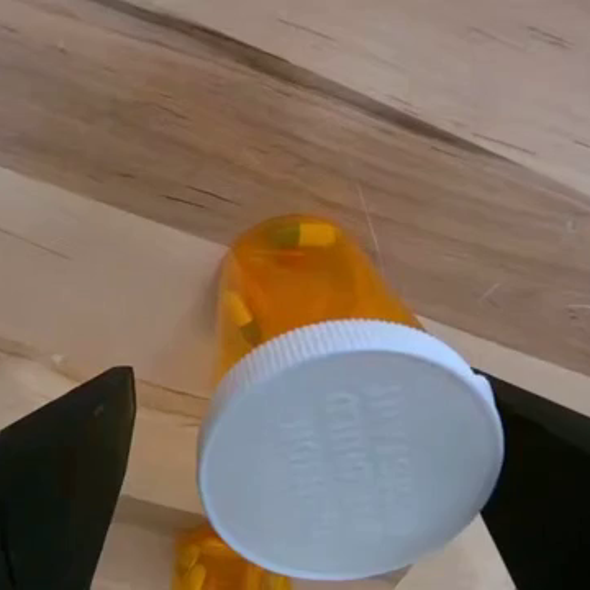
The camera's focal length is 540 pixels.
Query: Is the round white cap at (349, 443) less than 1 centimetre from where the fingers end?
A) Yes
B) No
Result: B
